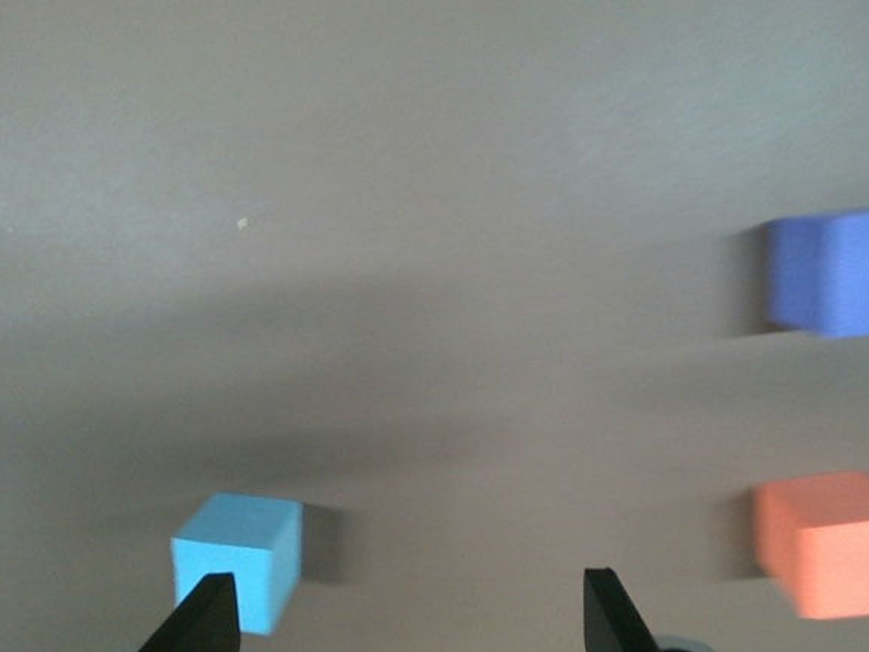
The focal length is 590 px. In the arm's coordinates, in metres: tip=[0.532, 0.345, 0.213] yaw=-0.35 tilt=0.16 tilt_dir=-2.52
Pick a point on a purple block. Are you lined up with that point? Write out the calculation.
Purple block: pixel (853, 271)
Where the gripper would land: (459, 382)
Gap right in the image ≈ 0.194 m
Gap up in the image ≈ 0.073 m
Image right, in the arm's axes = (cos(yaw), sin(yaw)) = (cos(-0.35), sin(-0.35)) = (0.939, -0.343)
Image up, in the arm's axes = (-sin(yaw), cos(yaw)) = (0.343, 0.939)
Move = gap right × image right + gap up × image up = 0.194 × (0.939, -0.343) + 0.073 × (0.343, 0.939) = (0.207, 0.002) m
Target = tip + move = (0.532, 0.345) + (0.207, 0.002) = (0.739, 0.347) m
Length of the move = √(0.207² + 0.002²) = 0.207 m
Lined up (within 0.02 m)? 0.207 ≥ 0.02, so no
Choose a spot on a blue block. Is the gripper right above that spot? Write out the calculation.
Blue block: pixel (240, 558)
Where the gripper would land: (459, 382)
Gap right in the image ≈ -0.121 m
Gap up in the image ≈ -0.087 m
Image right, in the arm's axes = (cos(yaw), sin(yaw)) = (cos(-0.35), sin(-0.35)) = (0.939, -0.343)
Image up, in the arm's axes = (-sin(yaw), cos(yaw)) = (0.343, 0.939)
Move = gap right × image right + gap up × image up = -0.121 × (0.939, -0.343) + (-0.087) × (0.343, 0.939) = (-0.143, -0.040) m
Target = tip + move = (0.532, 0.345) + (-0.143, -0.040) = (0.389, 0.305) m
Length of the move = √((-0.143)² + (-0.040)²) = 0.148 m
Lined up (within 0.02 m)? 0.148 ≥ 0.02, so no
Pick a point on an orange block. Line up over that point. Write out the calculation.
Orange block: pixel (843, 543)
Where the gripper would land: (459, 382)
Gap right in the image ≈ 0.214 m
Gap up in the image ≈ -0.075 m
Image right, in the arm's axes = (cos(yaw), sin(yaw)) = (cos(-0.35), sin(-0.35)) = (0.939, -0.343)
Image up, in the arm's axes = (-sin(yaw), cos(yaw)) = (0.343, 0.939)
Move = gap right × image right + gap up × image up = 0.214 × (0.939, -0.343) + (-0.075) × (0.343, 0.939) = (0.175, -0.144) m
Target = tip + move = (0.532, 0.345) + (0.175, -0.144) = (0.707, 0.201) m
Length of the move = √(0.175² + (-0.144)²) = 0.227 m
Lined up to begin with (within 0.02 m)? 0.227 ≥ 0.02, so no
